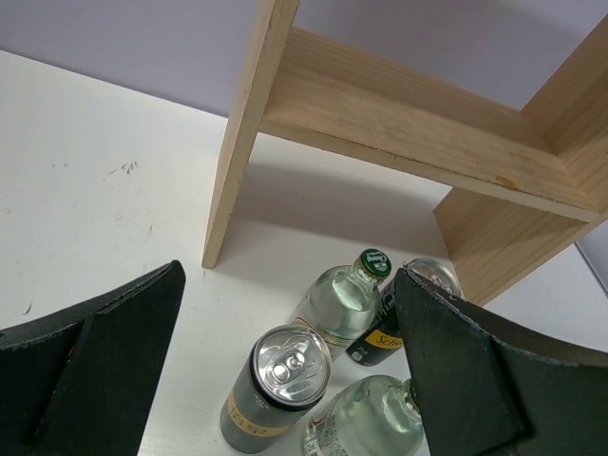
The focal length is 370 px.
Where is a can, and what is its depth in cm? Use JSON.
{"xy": [281, 382], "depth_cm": 23.5}
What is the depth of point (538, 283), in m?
0.64
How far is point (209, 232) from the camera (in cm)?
40.3
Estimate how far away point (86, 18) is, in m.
0.52
